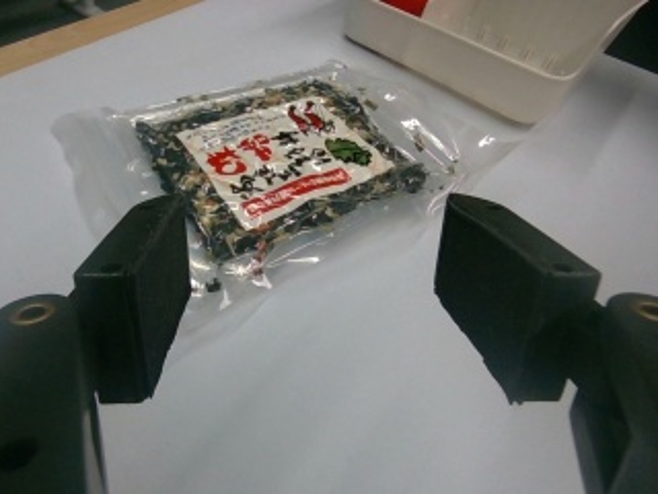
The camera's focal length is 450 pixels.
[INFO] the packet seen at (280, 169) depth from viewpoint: 29.4 centimetres
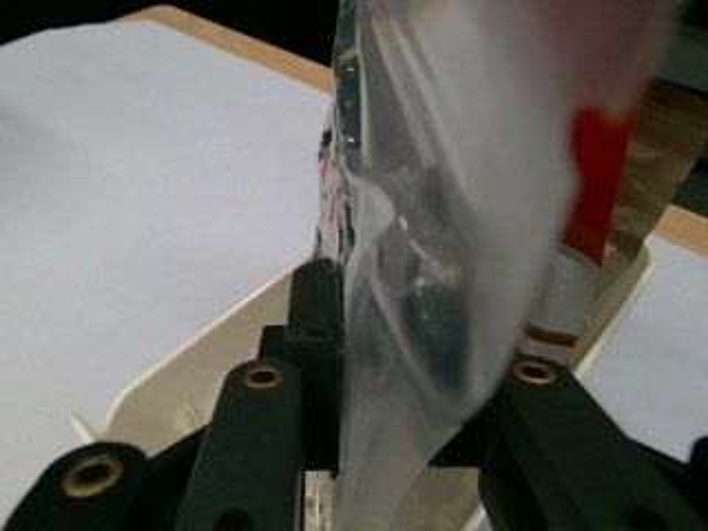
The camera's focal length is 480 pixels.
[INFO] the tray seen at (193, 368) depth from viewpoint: 23.1 centimetres
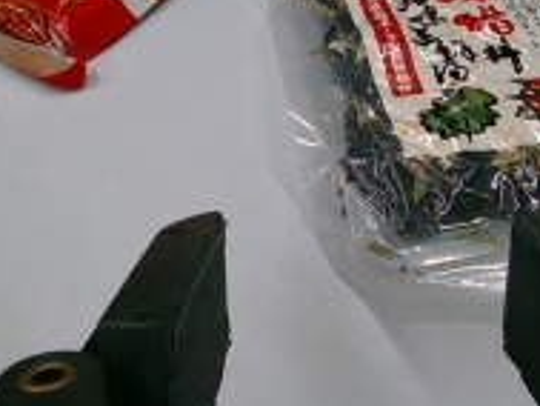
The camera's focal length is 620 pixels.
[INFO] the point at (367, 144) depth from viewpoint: 24.1 centimetres
